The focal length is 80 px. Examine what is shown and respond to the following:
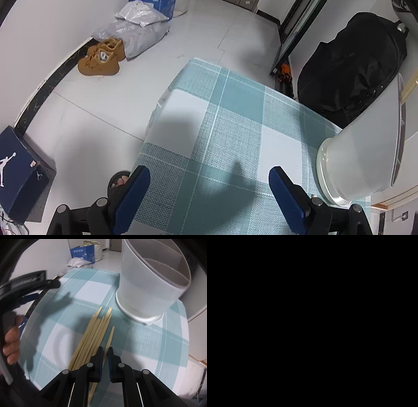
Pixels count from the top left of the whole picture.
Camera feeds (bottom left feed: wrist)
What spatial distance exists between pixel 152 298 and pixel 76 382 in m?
0.117

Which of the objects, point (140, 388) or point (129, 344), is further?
point (129, 344)

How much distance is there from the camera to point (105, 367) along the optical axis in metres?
0.115

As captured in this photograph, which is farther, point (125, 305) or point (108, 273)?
point (108, 273)

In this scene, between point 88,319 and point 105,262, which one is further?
point 105,262

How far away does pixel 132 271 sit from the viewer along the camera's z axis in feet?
0.226

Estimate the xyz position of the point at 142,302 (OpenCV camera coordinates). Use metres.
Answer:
(0.050, -0.035, 0.097)

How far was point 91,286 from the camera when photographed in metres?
0.181

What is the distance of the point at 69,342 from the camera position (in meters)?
0.129

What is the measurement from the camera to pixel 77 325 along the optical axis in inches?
5.56

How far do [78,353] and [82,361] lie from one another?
0.046 feet

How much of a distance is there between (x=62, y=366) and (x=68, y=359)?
0.020 m

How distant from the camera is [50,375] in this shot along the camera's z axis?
10.2 cm

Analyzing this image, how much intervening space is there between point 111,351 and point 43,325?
15.6 centimetres

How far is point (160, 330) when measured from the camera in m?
0.139

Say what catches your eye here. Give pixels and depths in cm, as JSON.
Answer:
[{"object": "counter", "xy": [90, 290], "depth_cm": 17.5}]

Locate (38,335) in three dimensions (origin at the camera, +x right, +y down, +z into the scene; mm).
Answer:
(-149, 16, 129)

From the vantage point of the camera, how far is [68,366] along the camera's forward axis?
111mm
